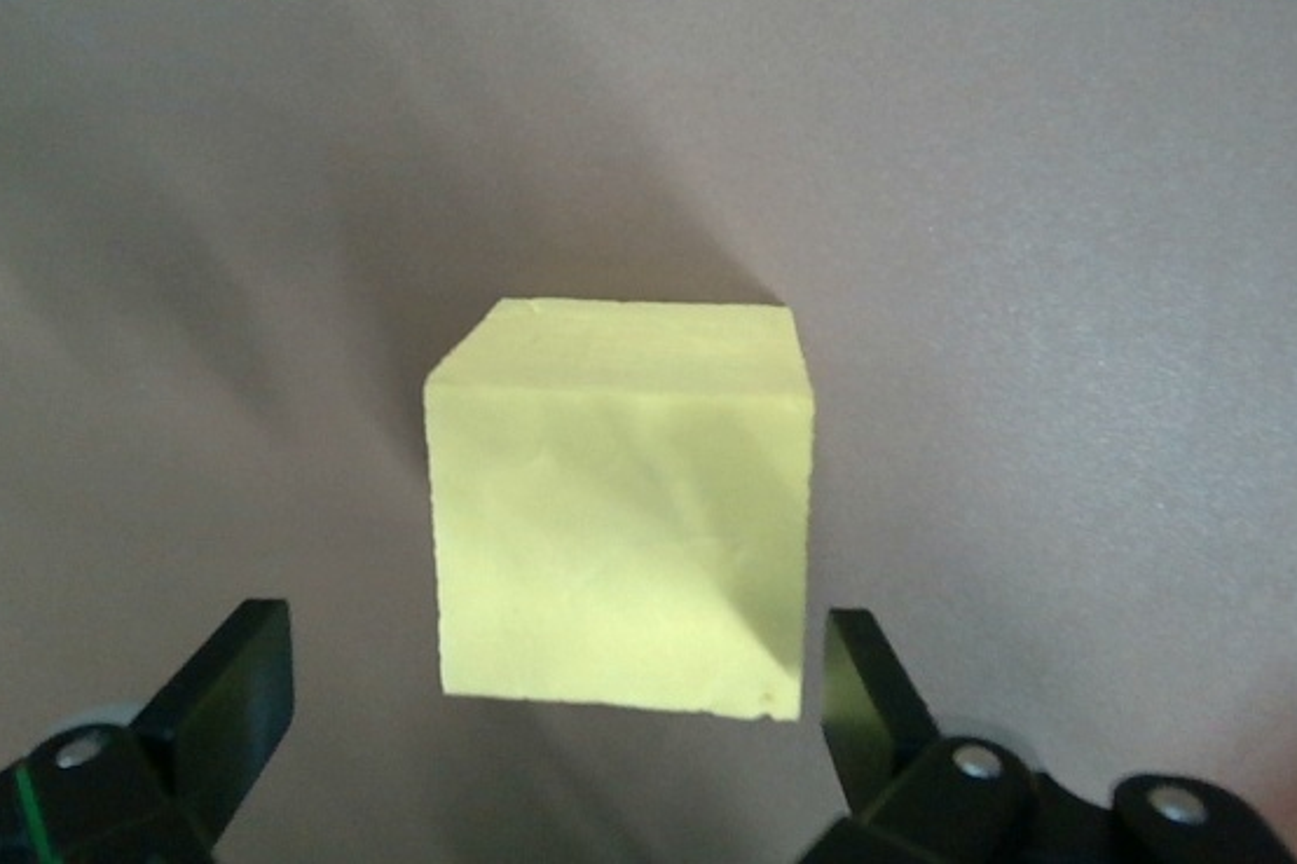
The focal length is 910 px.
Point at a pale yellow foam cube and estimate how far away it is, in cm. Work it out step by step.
Pixel: (621, 443)
Edge pixels: (433, 502), (805, 513)
Span in the image = sqrt((805 - 433)^2 + (513 - 502)^2) = 372 px
True span ≈ 6.2 cm
Distance from the camera = focal length * true span / span in the image = 910 * 6.2 / 372 = 15.2 cm
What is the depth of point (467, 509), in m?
0.153
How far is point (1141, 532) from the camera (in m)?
0.199
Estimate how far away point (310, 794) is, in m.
0.244
